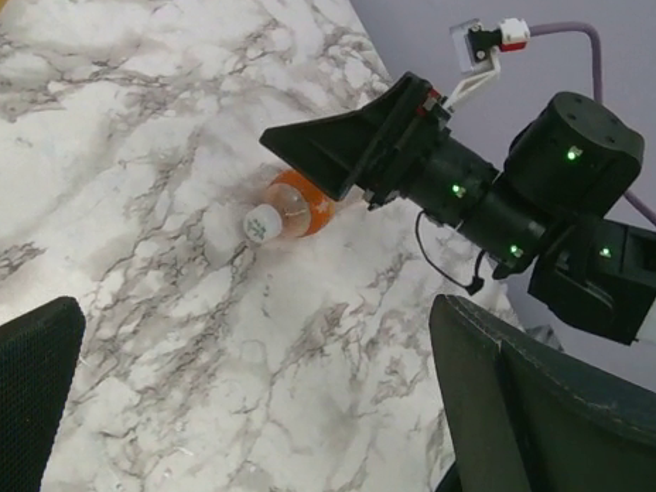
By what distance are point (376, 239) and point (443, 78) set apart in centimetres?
28.0

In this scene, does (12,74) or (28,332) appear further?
(12,74)

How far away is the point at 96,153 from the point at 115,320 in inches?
5.35

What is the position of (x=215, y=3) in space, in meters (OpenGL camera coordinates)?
(-0.119, 0.256, -0.633)

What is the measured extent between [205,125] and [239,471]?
307 mm

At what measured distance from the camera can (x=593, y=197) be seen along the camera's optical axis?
41.7 cm

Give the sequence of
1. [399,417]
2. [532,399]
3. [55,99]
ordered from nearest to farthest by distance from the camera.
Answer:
[532,399] → [55,99] → [399,417]

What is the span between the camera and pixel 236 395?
498mm

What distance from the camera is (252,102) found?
2.046 feet

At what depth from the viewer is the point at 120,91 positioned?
51.1 centimetres

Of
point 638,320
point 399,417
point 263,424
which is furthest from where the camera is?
point 399,417

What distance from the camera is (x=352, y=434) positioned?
1.888 feet

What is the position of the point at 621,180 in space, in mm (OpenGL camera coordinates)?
(188, 43, -406)

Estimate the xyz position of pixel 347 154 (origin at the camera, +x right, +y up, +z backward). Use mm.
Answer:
(12, 64, -431)

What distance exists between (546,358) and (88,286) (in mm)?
393

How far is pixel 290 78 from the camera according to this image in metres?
0.682

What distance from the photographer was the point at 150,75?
538 millimetres

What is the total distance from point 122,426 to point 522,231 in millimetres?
313

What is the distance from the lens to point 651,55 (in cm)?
71.1

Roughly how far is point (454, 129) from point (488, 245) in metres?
0.430

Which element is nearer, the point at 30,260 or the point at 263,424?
the point at 30,260

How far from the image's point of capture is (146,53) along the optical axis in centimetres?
54.4

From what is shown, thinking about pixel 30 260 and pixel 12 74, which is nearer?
pixel 30 260
